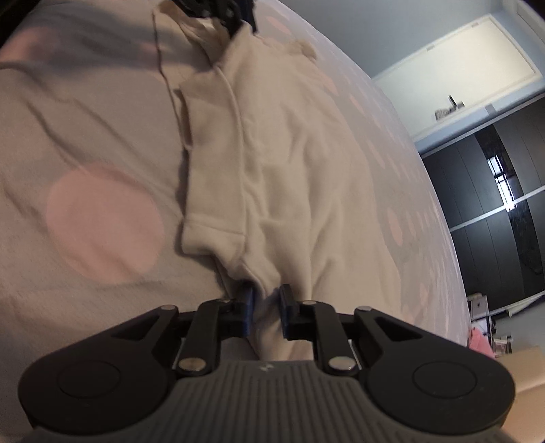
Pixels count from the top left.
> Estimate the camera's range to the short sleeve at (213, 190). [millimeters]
About 169 mm from the camera.
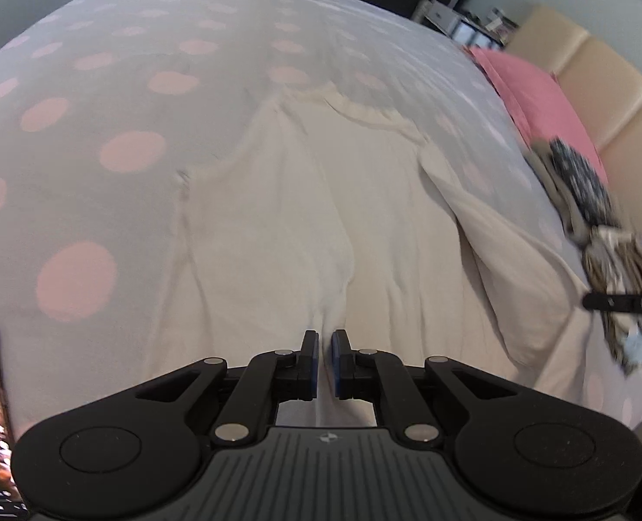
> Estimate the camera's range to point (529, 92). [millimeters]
About 858 mm from the camera.
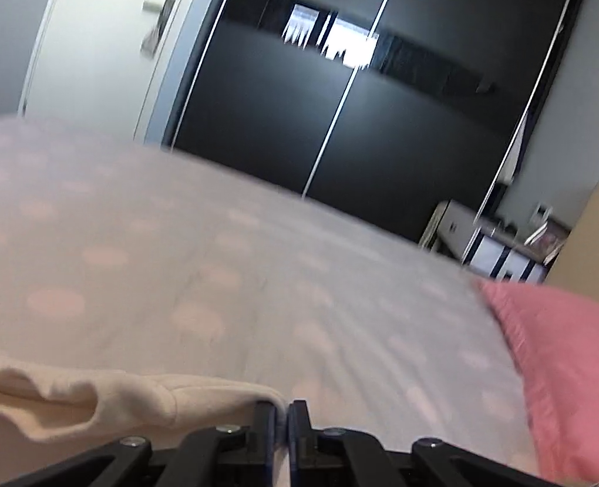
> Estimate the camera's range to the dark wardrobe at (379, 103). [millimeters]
About 2224 mm from the camera.
